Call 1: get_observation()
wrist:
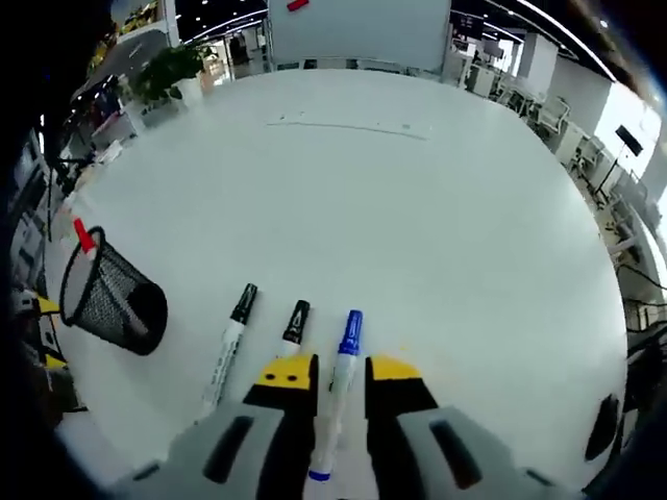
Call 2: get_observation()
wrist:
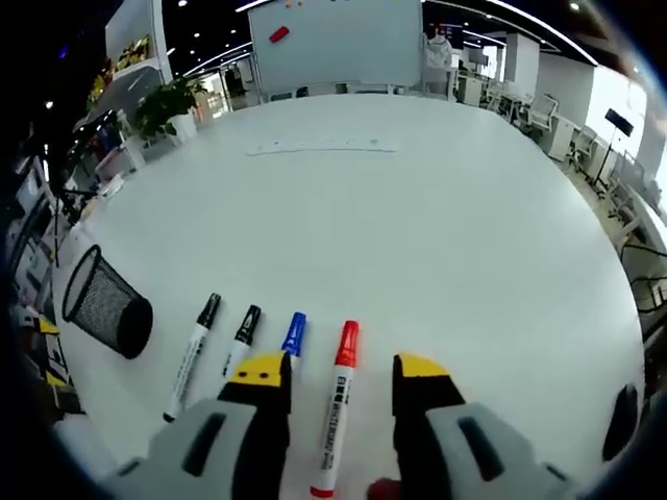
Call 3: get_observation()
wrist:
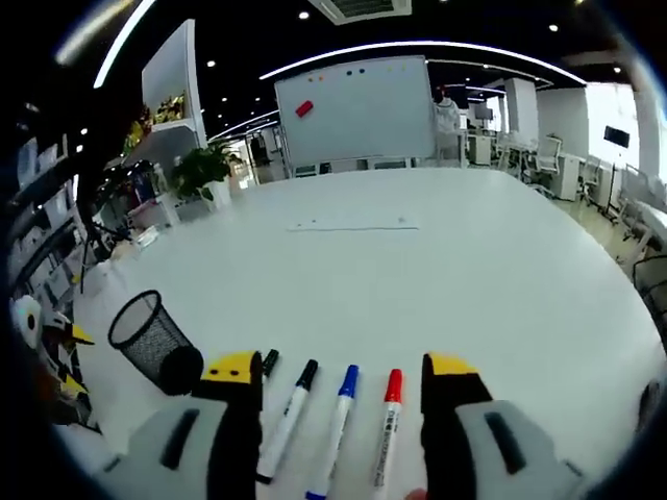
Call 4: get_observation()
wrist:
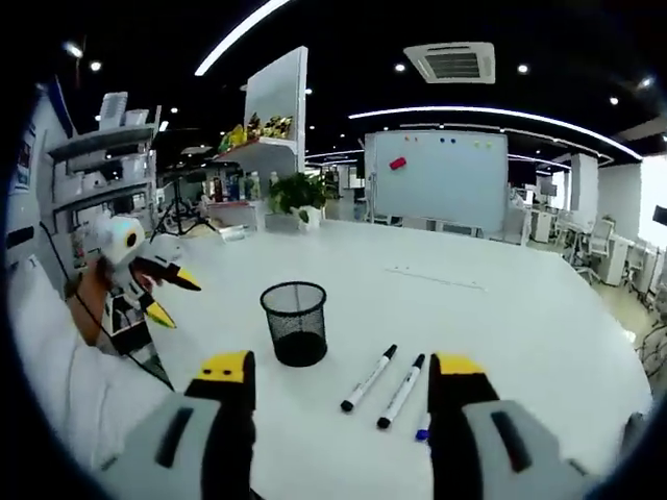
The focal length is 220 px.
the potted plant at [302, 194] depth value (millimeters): 986
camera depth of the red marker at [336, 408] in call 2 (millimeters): 109
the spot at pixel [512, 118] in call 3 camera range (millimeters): 3687
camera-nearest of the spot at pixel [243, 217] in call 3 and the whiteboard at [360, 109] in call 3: spot at pixel [243, 217] in call 3
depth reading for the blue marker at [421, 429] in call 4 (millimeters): 158
